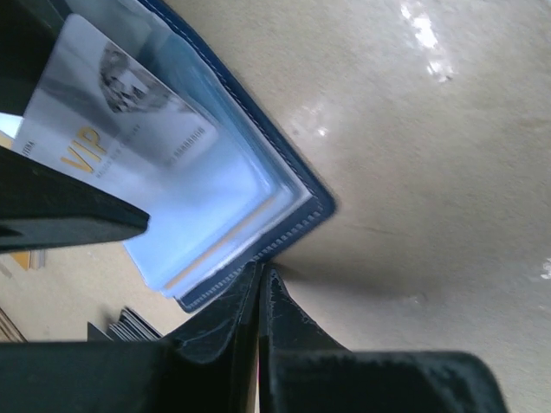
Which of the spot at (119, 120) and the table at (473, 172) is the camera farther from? The spot at (119, 120).
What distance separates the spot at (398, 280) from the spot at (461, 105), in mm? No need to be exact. About 60 millimeters.
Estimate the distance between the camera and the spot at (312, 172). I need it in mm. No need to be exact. About 125 millimeters.
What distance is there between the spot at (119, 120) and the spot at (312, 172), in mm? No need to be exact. About 69 millimeters.
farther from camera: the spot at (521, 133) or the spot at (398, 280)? The spot at (398, 280).
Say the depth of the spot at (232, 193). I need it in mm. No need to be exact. About 130 millimeters.
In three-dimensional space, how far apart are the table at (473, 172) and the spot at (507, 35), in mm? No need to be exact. About 35 millimeters.
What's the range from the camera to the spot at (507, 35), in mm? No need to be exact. About 86 millimeters.
